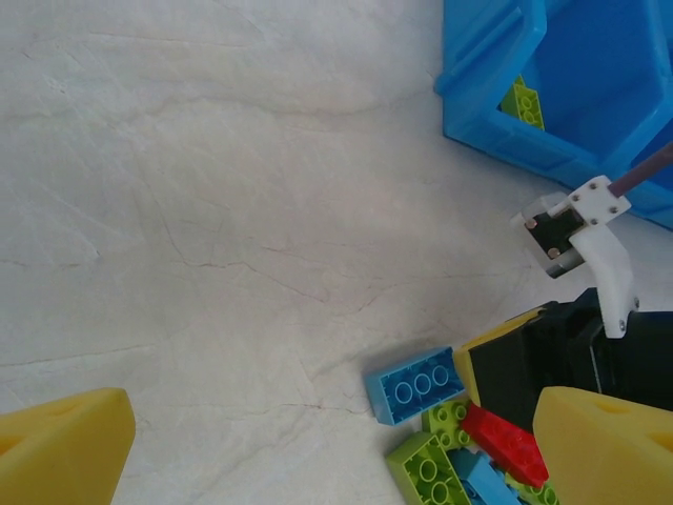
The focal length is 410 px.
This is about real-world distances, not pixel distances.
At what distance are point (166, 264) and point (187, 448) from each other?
0.340 ft

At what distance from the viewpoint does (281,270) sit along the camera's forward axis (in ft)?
0.90

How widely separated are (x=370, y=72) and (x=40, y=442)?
0.35 m

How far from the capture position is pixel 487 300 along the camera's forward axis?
13.48 inches

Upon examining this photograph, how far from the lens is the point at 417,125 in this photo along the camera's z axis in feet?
1.18

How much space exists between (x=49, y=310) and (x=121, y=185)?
3.14 inches

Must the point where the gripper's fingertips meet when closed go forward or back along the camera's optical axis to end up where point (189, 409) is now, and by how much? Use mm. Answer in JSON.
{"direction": "forward", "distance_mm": 136}

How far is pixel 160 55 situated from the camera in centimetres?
27.5

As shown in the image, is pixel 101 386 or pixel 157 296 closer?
pixel 101 386

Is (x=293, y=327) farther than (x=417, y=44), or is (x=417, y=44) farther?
(x=417, y=44)

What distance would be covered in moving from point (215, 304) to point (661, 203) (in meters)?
0.44

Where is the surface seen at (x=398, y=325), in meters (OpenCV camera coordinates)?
(0.049, 0.052, 0.300)

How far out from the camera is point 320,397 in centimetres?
26.2

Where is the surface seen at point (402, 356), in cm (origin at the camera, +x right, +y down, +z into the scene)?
(5.1, 7.3, 29.5)

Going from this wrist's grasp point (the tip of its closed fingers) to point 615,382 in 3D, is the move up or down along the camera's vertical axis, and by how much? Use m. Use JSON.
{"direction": "down", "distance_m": 0.026}

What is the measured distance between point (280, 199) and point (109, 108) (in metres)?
0.12

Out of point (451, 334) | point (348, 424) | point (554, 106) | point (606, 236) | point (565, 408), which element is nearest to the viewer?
point (565, 408)

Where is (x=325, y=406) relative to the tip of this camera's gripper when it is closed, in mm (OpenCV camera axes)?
(-4, 62, 169)

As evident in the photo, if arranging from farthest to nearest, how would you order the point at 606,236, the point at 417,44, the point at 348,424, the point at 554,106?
the point at 554,106, the point at 417,44, the point at 348,424, the point at 606,236

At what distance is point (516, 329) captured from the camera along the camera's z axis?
0.725 feet

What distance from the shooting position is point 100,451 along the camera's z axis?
8.1cm

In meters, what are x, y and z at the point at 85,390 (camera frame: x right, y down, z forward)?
(-0.126, 0.071, 0.211)

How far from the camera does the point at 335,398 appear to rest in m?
0.27

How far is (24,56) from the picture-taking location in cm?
23.9

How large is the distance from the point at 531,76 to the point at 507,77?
19.1cm

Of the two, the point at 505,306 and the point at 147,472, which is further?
the point at 505,306

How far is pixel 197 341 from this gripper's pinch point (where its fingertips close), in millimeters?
167
